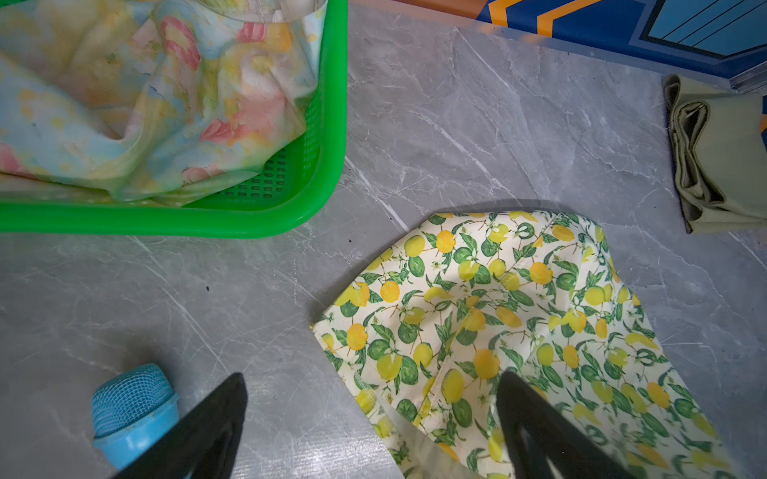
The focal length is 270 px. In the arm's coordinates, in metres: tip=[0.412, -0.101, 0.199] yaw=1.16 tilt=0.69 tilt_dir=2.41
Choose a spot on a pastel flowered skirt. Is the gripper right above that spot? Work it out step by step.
Pastel flowered skirt: pixel (145, 104)
Going straight down, the gripper lands at: (329, 323)
Error right in the picture ≈ -0.139 m
Error up in the picture ≈ 0.151 m
Picture right, in the arm's axes = (cos(yaw), sin(yaw)) = (cos(1.16), sin(1.16)) = (0.399, 0.917)
Picture up, in the arm's axes = (-sin(yaw), cos(yaw)) = (-0.917, 0.399)
Move = error right · picture right + error up · picture up = -0.139 · (0.399, 0.917) + 0.151 · (-0.917, 0.399) = (-0.194, -0.067) m
Target = tip + move = (0.412, -0.101) + (-0.194, -0.067) = (0.218, -0.168) m
Distance to move = √((-0.194)² + (-0.067)²) = 0.205 m
Lined up (within 0.02 m)? 0.205 ≥ 0.02, so no
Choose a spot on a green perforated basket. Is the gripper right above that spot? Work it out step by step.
Green perforated basket: pixel (332, 124)
Going straight down, the gripper lands at: (329, 323)
Error right in the picture ≈ -0.011 m
Error up in the picture ≈ 0.143 m
Picture right, in the arm's axes = (cos(yaw), sin(yaw)) = (cos(1.16), sin(1.16)) = (0.399, 0.917)
Picture up, in the arm's axes = (-sin(yaw), cos(yaw)) = (-0.917, 0.399)
Move = error right · picture right + error up · picture up = -0.011 · (0.399, 0.917) + 0.143 · (-0.917, 0.399) = (-0.136, 0.047) m
Target = tip + move = (0.412, -0.101) + (-0.136, 0.047) = (0.276, -0.054) m
Distance to move = √((-0.136)² + 0.047²) = 0.144 m
Lined up (within 0.02 m)? 0.144 ≥ 0.02, so no
